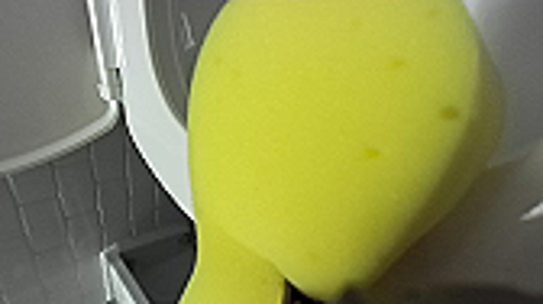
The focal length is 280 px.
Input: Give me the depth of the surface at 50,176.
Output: 63.7 cm.
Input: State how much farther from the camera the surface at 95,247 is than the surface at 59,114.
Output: 47.4 cm.
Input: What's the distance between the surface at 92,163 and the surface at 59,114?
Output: 40.3 cm.
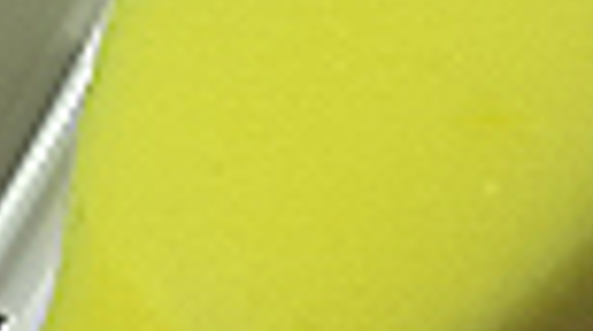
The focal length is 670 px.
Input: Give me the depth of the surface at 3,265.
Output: 25.8 cm.
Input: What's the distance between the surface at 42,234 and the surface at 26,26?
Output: 8.3 cm.
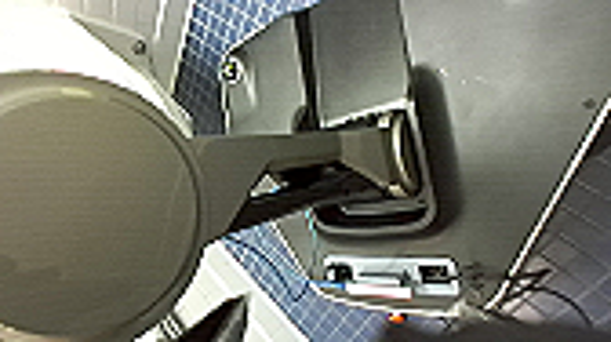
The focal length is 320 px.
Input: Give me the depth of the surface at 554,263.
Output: 64.9 cm.
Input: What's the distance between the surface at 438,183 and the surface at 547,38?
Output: 21.3 cm.
